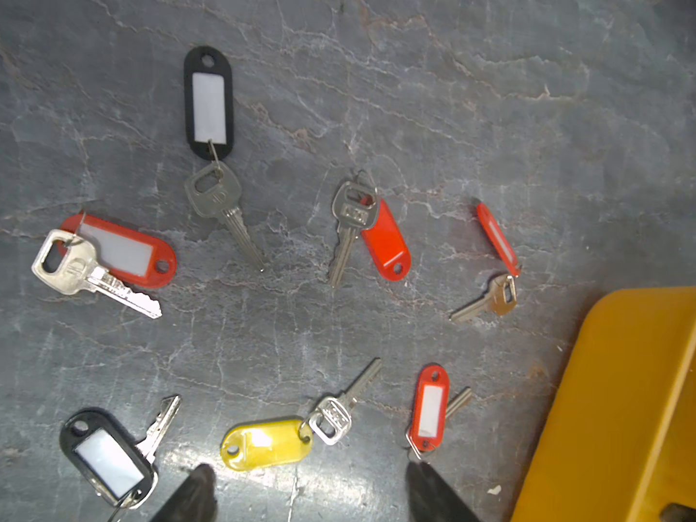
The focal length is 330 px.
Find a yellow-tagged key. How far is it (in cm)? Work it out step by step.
Location: (276, 442)
Endpoints: (220, 452), (311, 437)
Span in the image = sqrt((311 - 220)**2 + (452 - 437)**2) = 92 px
Actual span ~ 4.8 cm
Depth = focal length * actual span / span in the image = 330 * 4.8 / 92 = 17.2 cm
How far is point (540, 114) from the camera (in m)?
0.215
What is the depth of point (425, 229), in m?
0.195
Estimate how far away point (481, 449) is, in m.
0.217
